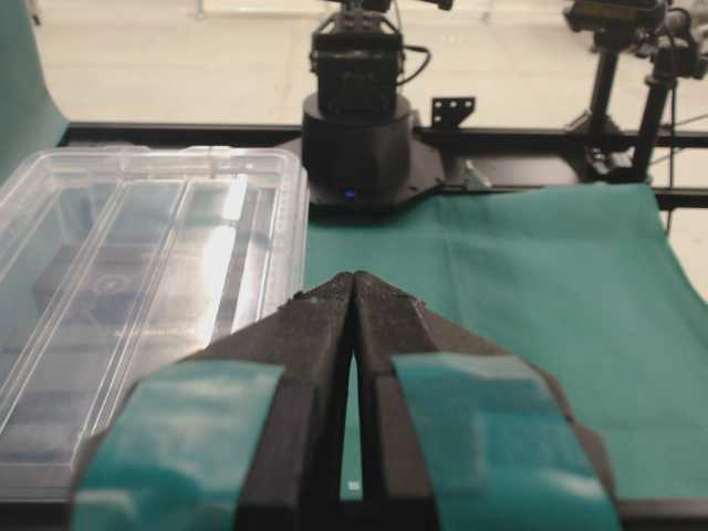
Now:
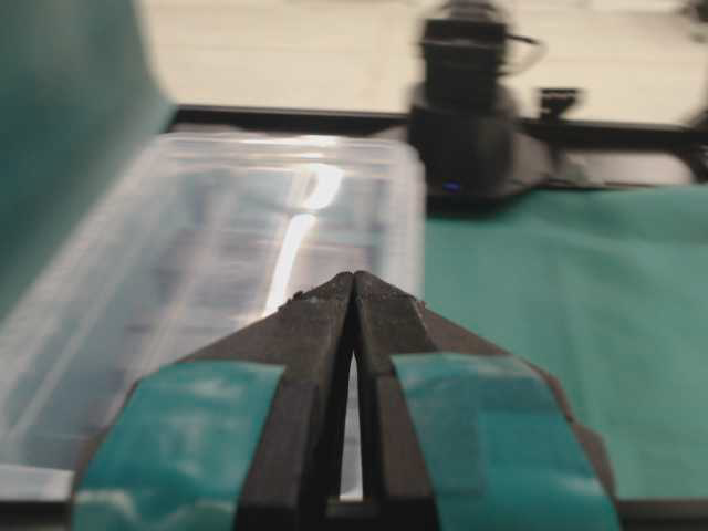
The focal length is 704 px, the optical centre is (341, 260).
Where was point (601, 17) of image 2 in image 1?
[499, 31]
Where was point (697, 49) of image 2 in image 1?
[590, 58]
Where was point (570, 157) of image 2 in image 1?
[463, 163]
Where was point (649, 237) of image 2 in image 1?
[539, 236]
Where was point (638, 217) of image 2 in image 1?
[528, 217]
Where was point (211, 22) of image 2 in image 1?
[114, 41]
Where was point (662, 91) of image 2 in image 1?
[557, 100]
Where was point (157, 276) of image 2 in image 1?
[35, 294]
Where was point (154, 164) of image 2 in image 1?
[28, 179]
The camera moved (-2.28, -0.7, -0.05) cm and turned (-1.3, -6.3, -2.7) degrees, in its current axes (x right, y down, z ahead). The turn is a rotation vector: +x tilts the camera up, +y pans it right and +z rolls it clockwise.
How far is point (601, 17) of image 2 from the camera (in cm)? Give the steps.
Same point in image 1: (499, 31)
Lens distortion: small
Without the rotation = (499, 31) rotated by (1.3, 6.3, 2.7) degrees = (596, 15)
Disparity in x = 596 - 601 = -5 px, too small to triangulate
Depth: about 302.3 cm
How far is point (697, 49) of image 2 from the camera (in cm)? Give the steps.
Same point in image 1: (590, 58)
Lens distortion: small
Without the rotation = (590, 58) rotated by (1.3, 6.3, 2.7) degrees = (693, 45)
Disparity in x = 693 - 697 = -4 px, too small to triangulate
Depth: about 267.0 cm
